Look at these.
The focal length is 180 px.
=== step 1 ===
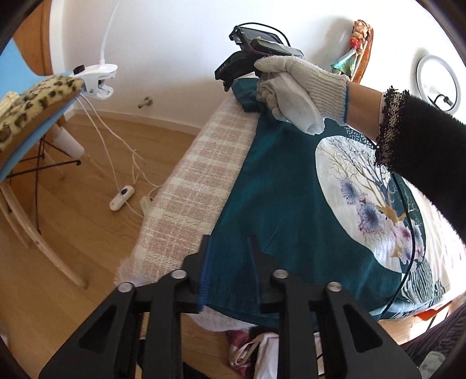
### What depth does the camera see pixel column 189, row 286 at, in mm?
71 mm.

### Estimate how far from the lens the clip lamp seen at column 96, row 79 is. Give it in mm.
210 mm.

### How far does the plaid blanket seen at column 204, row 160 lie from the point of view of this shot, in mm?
196 mm.

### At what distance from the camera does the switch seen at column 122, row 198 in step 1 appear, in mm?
505 mm.

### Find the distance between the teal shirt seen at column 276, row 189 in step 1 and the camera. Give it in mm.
175 mm.

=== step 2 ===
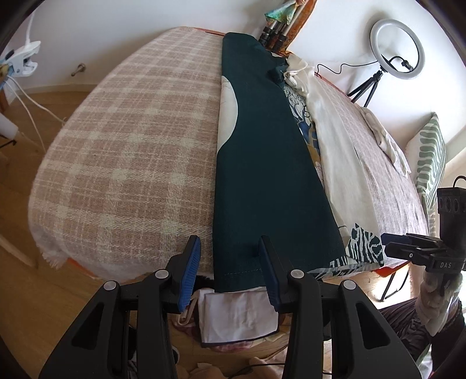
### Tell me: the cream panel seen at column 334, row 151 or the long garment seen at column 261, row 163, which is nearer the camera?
The long garment.

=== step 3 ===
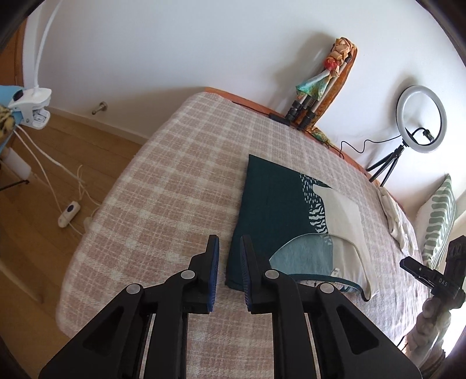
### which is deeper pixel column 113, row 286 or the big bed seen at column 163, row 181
The big bed seen at column 163, row 181.

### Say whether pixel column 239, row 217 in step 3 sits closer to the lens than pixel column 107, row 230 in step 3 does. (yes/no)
No.

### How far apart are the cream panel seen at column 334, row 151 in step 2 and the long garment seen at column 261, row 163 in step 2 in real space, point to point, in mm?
145 mm.

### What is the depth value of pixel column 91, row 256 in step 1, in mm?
397 mm.

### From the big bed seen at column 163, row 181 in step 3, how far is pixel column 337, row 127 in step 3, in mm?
567 mm.

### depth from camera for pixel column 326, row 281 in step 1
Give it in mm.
120 mm.

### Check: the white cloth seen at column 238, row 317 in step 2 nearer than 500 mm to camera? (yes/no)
Yes.

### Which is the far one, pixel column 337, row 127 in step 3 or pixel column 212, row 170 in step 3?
Pixel column 337, row 127 in step 3.

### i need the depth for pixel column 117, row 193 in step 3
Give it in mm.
188 mm.

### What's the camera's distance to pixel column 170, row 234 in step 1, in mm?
139 mm.

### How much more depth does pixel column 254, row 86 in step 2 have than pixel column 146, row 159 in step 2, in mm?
90 mm.

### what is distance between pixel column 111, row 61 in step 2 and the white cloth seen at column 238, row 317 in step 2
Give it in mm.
983 mm.

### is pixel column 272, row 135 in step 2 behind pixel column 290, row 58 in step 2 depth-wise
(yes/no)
No.

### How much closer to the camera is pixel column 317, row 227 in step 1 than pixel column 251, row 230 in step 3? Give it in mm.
57 mm.

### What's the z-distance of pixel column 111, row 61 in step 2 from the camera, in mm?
445 mm.

